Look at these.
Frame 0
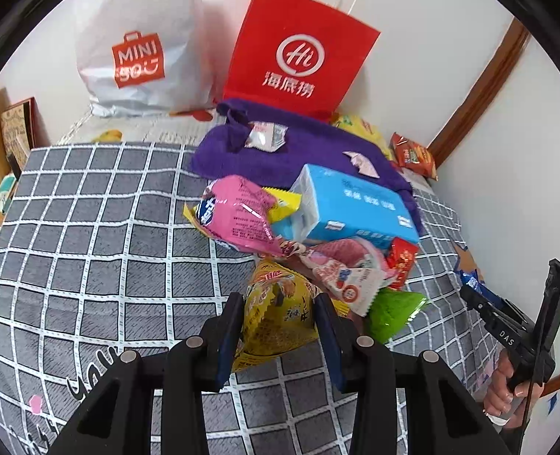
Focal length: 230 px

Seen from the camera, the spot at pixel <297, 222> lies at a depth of two hundred forty-nine millimetres.
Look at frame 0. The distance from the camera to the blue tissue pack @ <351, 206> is two hundred thirty millimetres.
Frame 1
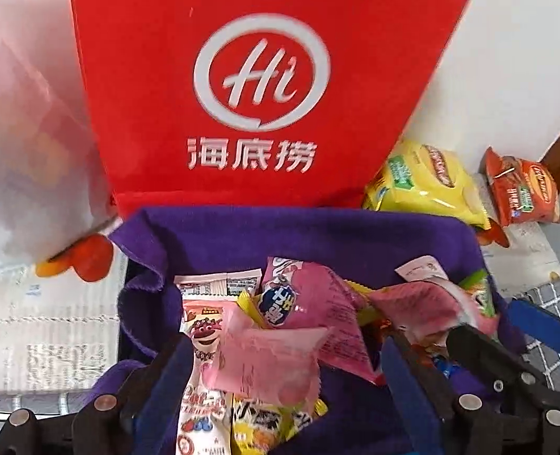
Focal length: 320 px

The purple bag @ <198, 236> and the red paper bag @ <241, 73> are one hundred forty-two millimetres apart.
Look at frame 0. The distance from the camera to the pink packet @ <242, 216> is one hundred seventy-seven millimetres.
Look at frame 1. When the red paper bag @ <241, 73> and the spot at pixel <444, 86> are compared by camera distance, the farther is the spot at pixel <444, 86>.
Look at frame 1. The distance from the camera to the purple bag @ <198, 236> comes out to two hundred seventy millimetres.
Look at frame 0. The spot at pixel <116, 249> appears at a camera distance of one hundred sixty-nine millimetres.
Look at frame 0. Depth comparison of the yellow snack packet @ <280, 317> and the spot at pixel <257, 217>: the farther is the spot at pixel <257, 217>.
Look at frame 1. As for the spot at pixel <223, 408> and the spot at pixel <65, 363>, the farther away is the spot at pixel <65, 363>.
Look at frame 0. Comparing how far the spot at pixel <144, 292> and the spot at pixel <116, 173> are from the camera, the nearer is the spot at pixel <144, 292>.
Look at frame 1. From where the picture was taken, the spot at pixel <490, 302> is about two hundred seventeen millimetres away.
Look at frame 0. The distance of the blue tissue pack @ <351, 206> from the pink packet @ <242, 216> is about one hundred eighteen millimetres.
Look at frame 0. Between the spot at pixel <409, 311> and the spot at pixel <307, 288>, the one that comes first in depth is the spot at pixel <307, 288>.
